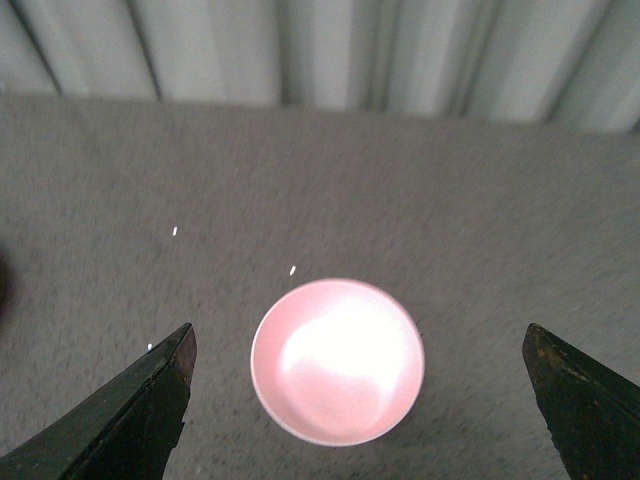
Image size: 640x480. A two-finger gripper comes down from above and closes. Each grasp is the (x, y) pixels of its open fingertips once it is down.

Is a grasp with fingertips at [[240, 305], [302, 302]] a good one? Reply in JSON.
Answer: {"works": false, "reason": "finger_hits_object"}

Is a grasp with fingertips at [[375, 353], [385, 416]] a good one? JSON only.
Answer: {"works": false, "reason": "too_narrow"}

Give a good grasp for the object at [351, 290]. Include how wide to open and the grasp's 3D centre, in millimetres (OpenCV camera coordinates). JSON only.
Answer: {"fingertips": [[228, 374], [304, 367]], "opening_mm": 57, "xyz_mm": [-41, 95, 299]}

